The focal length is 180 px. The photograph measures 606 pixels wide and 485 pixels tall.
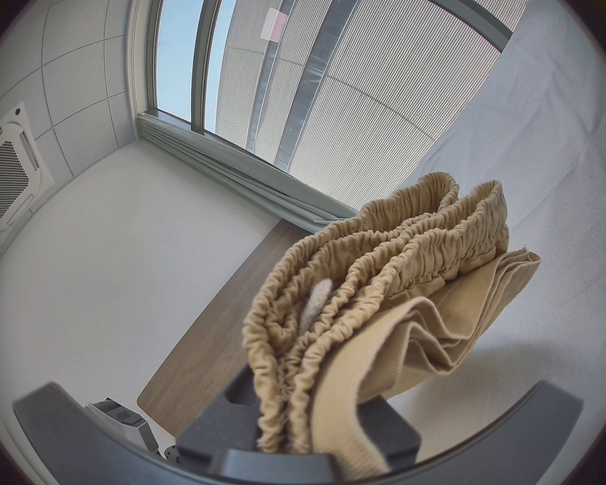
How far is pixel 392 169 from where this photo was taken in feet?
2.911

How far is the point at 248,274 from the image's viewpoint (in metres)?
1.021

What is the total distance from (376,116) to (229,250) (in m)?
1.147

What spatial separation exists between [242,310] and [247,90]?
1361mm

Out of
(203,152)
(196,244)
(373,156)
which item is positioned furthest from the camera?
(203,152)

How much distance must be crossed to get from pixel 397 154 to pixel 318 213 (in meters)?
0.589

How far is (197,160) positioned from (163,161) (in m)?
0.511

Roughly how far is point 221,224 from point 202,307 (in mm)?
597

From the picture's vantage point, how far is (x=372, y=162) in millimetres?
916

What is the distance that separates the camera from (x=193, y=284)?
899 mm

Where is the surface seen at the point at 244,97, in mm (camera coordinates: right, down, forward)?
(-383, -974, 954)

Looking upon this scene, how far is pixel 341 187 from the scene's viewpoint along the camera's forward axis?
108.6cm

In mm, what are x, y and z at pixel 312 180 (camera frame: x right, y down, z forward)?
(61, -411, 1139)

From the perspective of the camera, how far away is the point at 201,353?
69.8cm

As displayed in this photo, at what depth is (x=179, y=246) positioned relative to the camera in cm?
99.9

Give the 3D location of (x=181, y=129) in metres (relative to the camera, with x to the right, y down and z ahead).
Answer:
(-1.029, -0.972, 1.172)

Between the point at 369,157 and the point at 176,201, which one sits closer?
the point at 369,157

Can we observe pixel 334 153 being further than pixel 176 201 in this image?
No

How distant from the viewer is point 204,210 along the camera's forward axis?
120.9 cm

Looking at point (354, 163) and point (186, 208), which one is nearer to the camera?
point (354, 163)

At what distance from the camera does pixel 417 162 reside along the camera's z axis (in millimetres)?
807

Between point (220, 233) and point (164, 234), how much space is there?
39.0 cm

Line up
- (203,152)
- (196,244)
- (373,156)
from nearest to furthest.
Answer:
(373,156)
(196,244)
(203,152)
